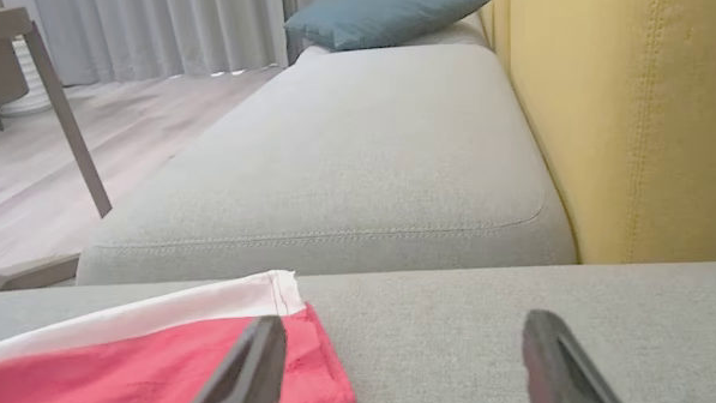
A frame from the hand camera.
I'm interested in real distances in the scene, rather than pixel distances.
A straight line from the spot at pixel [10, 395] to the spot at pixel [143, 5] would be 398 cm long.
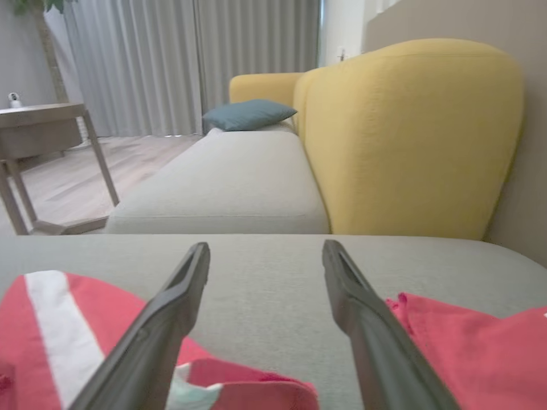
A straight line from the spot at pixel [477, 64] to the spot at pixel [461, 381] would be 50 cm long.
